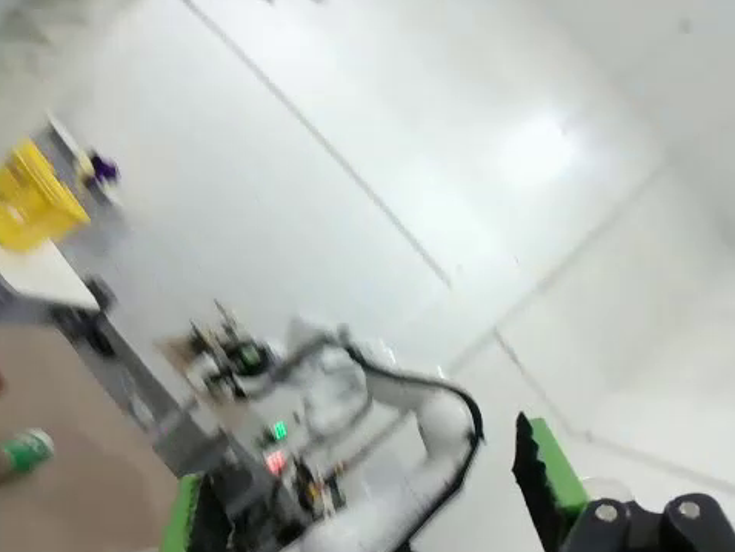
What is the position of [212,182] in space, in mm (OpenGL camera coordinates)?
(-1192, 742, -4195)

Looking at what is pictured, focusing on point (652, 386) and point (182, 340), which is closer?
point (182, 340)

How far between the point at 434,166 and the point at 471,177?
0.319 m

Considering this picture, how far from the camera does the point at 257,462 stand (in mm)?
2542

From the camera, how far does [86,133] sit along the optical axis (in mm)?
4070

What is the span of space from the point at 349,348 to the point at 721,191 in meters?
4.787

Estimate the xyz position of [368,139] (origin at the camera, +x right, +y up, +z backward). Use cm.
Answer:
(1.5, 108.5, -434.1)

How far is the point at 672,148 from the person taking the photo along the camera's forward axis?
4.624 m

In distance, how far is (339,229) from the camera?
433.0 cm

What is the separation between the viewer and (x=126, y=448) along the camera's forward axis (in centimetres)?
102.7

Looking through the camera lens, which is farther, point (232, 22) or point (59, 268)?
point (232, 22)

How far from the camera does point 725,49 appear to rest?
3427 millimetres

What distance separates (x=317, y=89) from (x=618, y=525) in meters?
4.481

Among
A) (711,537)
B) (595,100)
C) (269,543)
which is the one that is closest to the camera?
(711,537)

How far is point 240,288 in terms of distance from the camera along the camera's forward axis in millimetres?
4250

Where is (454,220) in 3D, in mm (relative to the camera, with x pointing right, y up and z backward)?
(700, 448, -4448)

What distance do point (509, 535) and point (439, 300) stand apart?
1.980 m

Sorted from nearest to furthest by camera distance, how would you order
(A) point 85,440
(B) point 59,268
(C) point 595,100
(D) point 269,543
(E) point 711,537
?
1. (E) point 711,537
2. (A) point 85,440
3. (B) point 59,268
4. (D) point 269,543
5. (C) point 595,100

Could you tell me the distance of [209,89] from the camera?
4170mm

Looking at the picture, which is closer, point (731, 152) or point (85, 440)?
point (85, 440)

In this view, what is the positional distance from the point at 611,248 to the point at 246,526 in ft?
12.284

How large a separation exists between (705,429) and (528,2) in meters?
3.831

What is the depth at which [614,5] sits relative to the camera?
4.007 metres
